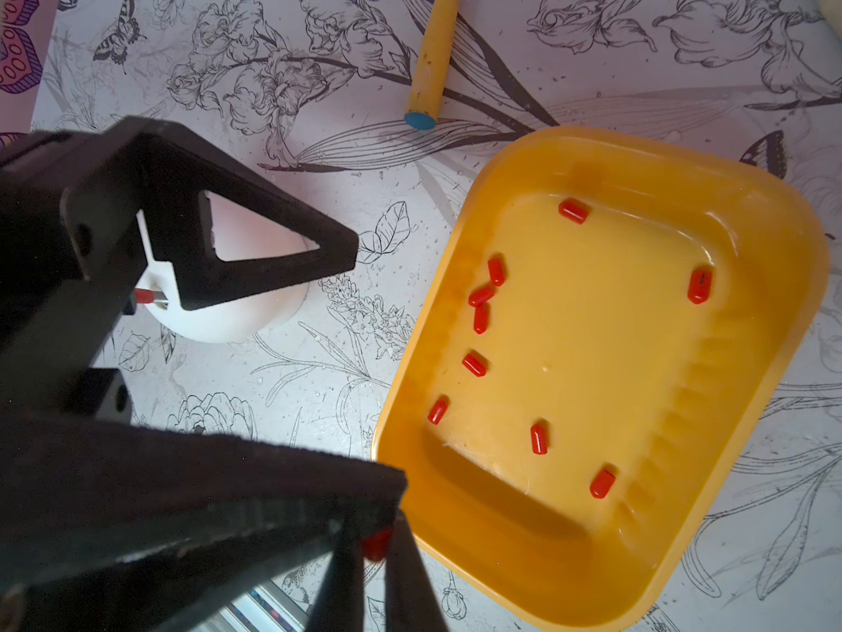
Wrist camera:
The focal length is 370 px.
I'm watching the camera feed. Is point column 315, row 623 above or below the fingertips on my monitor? Below
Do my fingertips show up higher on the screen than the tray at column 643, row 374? No
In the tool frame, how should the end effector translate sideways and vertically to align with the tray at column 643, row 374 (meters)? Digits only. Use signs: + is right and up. (0.174, -0.047)
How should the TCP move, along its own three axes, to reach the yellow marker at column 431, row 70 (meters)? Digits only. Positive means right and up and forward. (0.041, 0.121, 0.257)
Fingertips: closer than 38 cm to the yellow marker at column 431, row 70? Yes
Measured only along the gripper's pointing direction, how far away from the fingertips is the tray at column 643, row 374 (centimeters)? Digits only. 14.0
